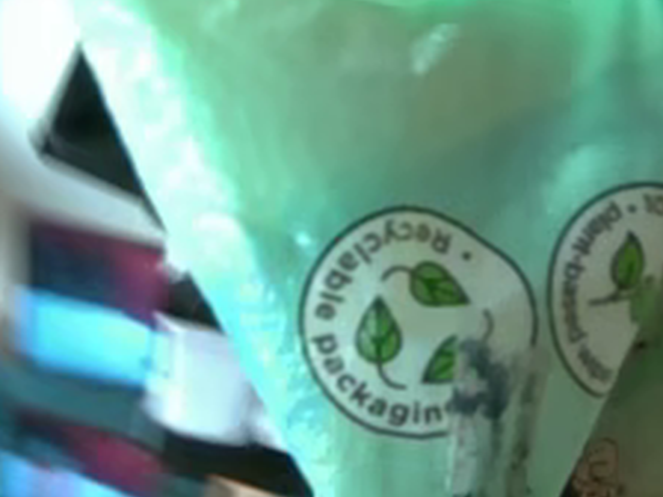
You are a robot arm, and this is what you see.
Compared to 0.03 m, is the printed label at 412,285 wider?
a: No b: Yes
a
